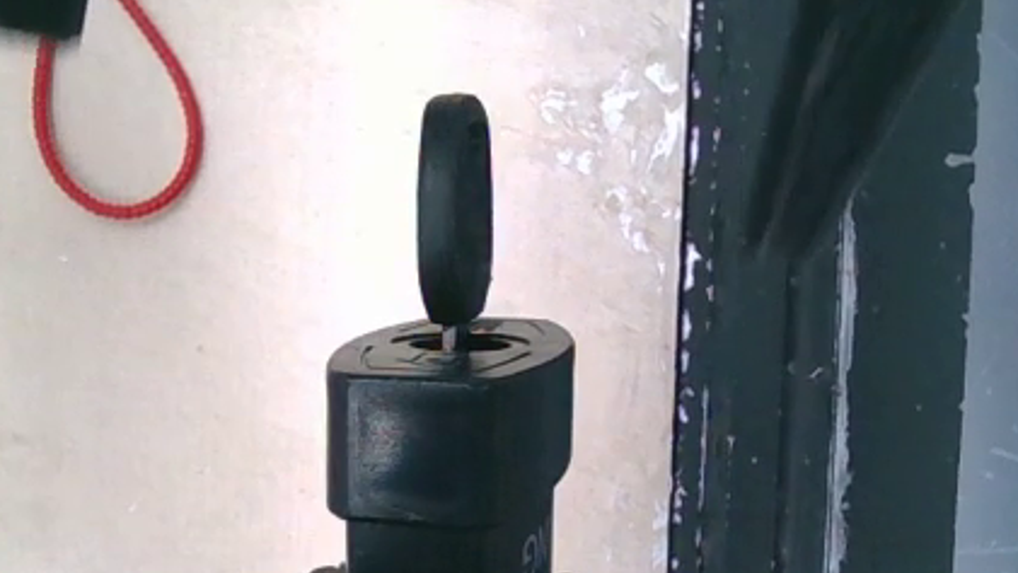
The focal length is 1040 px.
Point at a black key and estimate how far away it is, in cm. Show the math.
Pixel: (453, 223)
Opposite edges: (454, 95), (454, 327)
Span in the image = 327 - 95 = 232 px
Physical span ≈ 2.8 cm
Depth = focal length · physical span / span in the image = 1040 · 2.8 / 232 = 12.6 cm
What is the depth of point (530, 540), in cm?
12.4
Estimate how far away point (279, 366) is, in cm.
40.2
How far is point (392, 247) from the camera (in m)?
0.404
